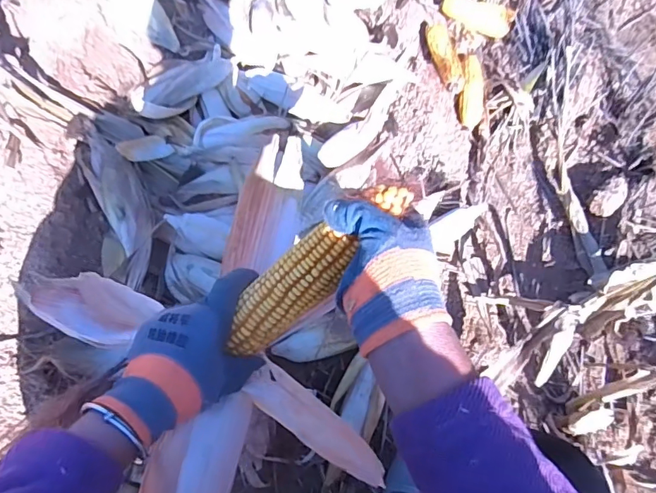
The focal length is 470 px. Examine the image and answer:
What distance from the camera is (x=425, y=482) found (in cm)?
29.9

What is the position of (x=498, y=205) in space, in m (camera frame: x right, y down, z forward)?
(0.333, -0.077, 0.927)

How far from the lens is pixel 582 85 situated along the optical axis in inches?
36.94

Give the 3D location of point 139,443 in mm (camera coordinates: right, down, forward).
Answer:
(-134, 141, 333)

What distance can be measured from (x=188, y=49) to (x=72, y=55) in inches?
8.73

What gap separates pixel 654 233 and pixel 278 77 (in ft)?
2.48

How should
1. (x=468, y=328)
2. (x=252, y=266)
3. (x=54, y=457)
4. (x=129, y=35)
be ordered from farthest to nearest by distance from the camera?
(x=129, y=35), (x=468, y=328), (x=252, y=266), (x=54, y=457)

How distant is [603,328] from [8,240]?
97.5 cm

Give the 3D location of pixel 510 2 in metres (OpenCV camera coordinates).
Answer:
(0.436, -0.581, 1.158)

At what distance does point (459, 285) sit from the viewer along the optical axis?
83.9 cm

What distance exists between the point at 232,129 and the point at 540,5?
73.2 cm

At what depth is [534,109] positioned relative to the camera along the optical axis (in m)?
0.97

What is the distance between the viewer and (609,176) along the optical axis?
891 millimetres

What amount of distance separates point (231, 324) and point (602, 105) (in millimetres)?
893

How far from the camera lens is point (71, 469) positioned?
29.6cm

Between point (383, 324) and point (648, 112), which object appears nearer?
point (383, 324)

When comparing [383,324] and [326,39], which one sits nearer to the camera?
[383,324]

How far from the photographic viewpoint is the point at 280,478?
71.8cm

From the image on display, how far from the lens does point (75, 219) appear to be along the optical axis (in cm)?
81.2

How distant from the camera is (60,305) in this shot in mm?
482

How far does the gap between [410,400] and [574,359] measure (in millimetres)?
614

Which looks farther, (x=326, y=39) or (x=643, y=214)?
(x=326, y=39)

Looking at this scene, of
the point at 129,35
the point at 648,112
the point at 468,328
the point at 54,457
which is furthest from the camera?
the point at 129,35
